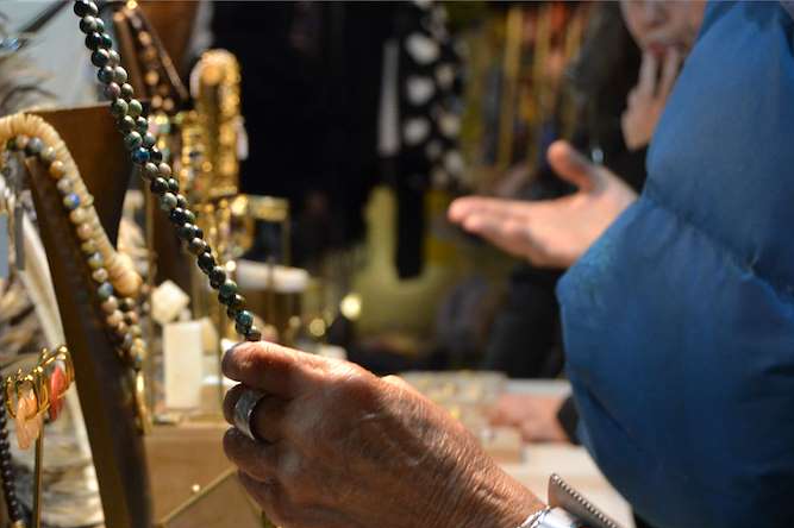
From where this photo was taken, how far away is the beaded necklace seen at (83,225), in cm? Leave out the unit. 94.9
